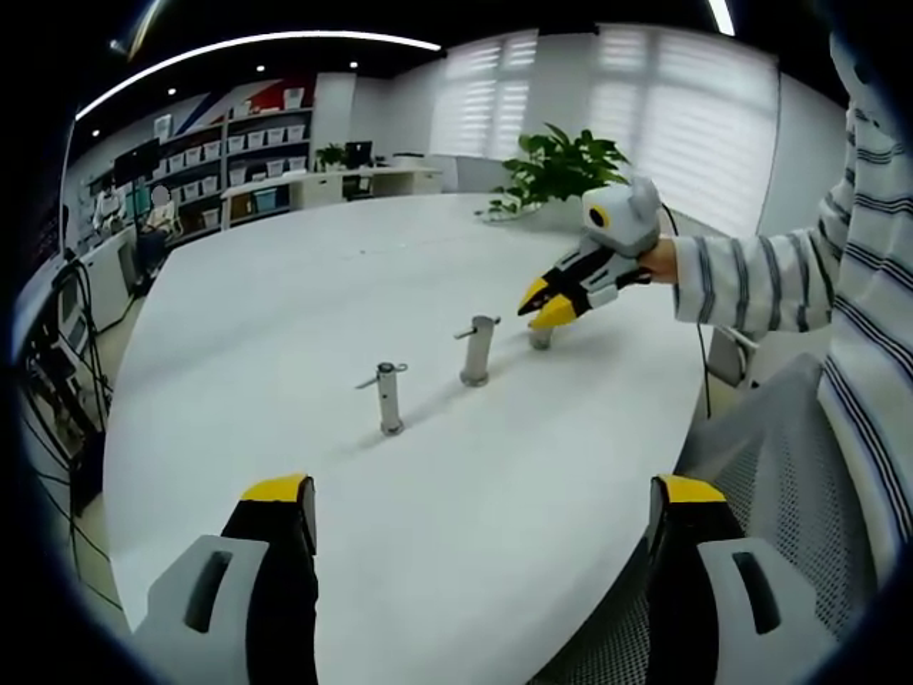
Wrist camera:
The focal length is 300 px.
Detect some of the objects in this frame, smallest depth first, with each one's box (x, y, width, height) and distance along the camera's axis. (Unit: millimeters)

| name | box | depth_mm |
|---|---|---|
| white desk | [104, 196, 598, 489] | 198 |
| green potted plant | [476, 123, 152, 95] | 782 |
| green potted plant | [317, 144, 30, 27] | 2477 |
| black monitor | [345, 141, 27, 29] | 2850 |

